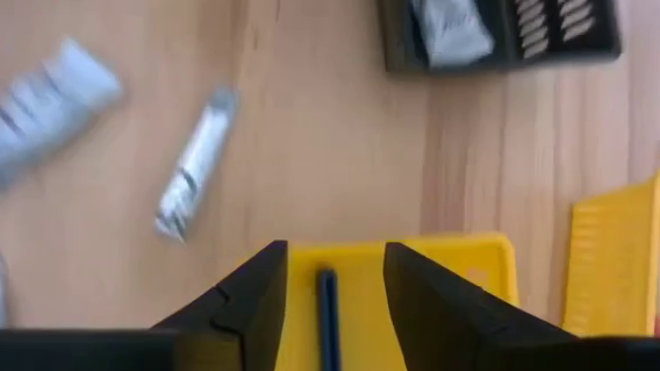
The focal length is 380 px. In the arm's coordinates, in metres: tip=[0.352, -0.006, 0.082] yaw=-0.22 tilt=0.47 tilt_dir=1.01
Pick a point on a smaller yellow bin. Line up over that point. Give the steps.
Smaller yellow bin: at (622, 219)
Where the gripper would land: (299, 240)
Error right in the image ≈ 0.166 m
Error up in the image ≈ 0.011 m
Image right, in the arm's axes = (cos(yaw), sin(yaw)) = (cos(-0.22), sin(-0.22)) = (0.976, -0.218)
Image up, in the arm's axes = (-sin(yaw), cos(yaw)) = (0.218, 0.976)
Move = error right × image right + error up × image up = 0.166 × (0.976, -0.218) + 0.011 × (0.218, 0.976) = (0.164, -0.025) m
New position = tip + move = (0.352, -0.006) + (0.164, -0.025) = (0.516, -0.031) m
Length of the move = √(0.164² + (-0.025)²) = 0.166 m
Lined up to begin with (within 0.02 m)? 0.166 ≥ 0.02, so no
